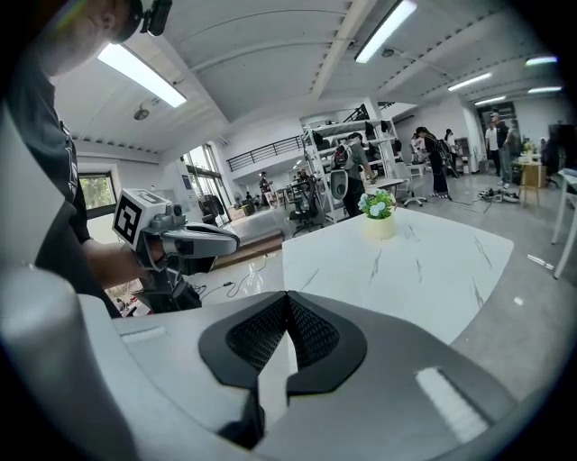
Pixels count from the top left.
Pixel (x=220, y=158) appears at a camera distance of 405.0 centimeters.
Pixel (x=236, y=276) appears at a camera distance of 201.5 centimeters.
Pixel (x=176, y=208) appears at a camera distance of 18.6 centimeters.
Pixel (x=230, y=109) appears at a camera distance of 204.2 centimeters.
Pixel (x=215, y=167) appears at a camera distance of 439.0 centimeters.
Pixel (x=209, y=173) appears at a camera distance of 414.4 centimeters.
